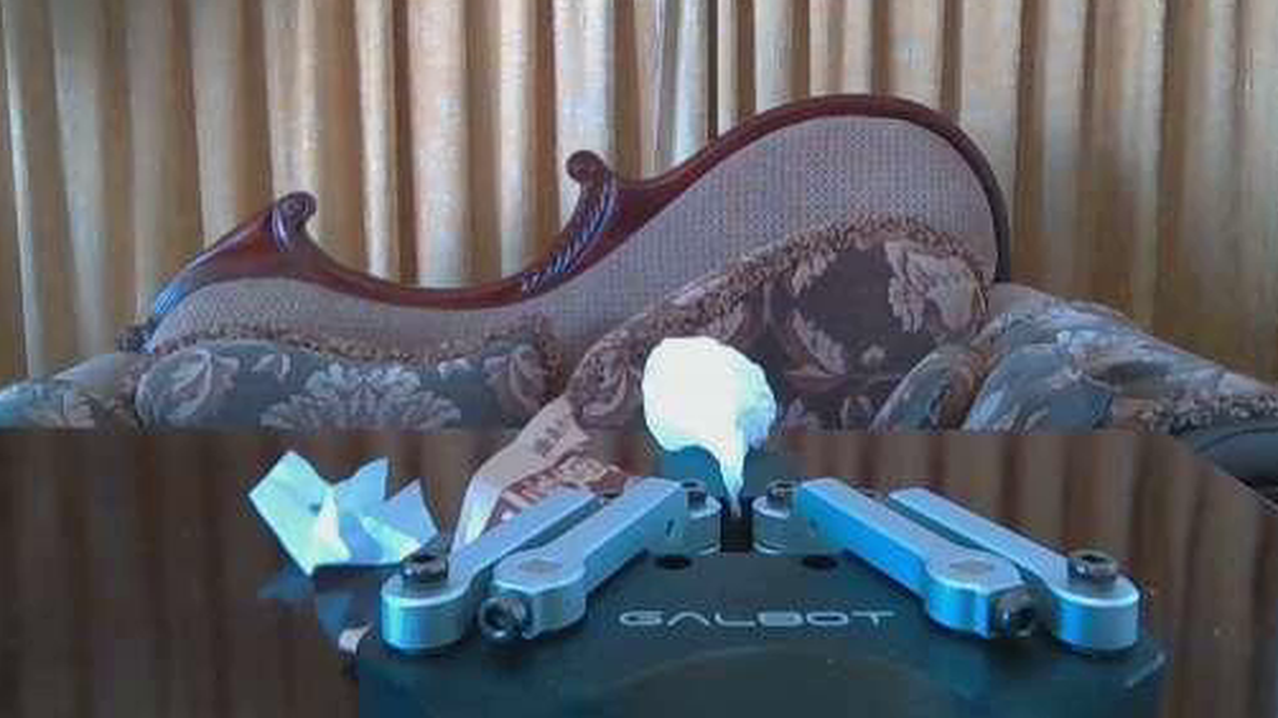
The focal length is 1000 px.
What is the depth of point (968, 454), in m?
0.696
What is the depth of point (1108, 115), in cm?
247.9
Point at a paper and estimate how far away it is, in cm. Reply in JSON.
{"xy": [342, 513], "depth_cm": 50.6}
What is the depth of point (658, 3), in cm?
238.3
